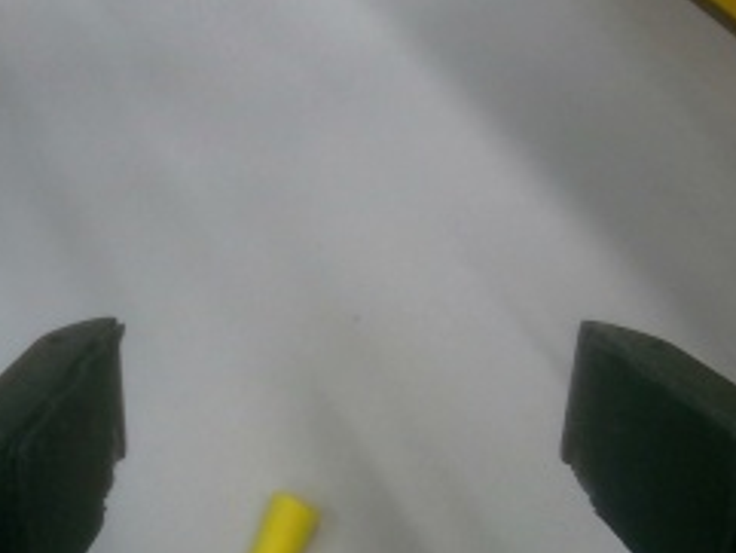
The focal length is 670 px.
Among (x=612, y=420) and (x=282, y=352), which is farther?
(x=282, y=352)

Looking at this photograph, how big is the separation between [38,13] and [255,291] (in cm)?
15.0

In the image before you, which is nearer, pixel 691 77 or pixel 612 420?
pixel 612 420

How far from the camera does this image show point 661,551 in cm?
8.3

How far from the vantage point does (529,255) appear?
0.20m

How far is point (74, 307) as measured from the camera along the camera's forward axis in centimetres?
18.8

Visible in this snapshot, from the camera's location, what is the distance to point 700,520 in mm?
76

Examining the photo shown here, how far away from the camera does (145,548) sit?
0.518ft

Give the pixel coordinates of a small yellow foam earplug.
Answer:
(279,545)

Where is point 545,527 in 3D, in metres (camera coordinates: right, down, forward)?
(0.043, 0.061, 0.165)

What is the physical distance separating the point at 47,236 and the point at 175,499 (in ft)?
0.31

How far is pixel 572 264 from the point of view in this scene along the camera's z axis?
201mm

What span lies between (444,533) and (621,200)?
0.371 ft

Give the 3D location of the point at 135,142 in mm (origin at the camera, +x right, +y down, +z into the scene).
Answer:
(-78, -45, 218)

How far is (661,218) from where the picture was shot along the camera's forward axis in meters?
0.21

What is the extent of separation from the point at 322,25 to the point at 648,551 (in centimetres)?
20.8

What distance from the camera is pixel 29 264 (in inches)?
7.67

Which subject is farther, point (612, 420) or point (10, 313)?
point (10, 313)
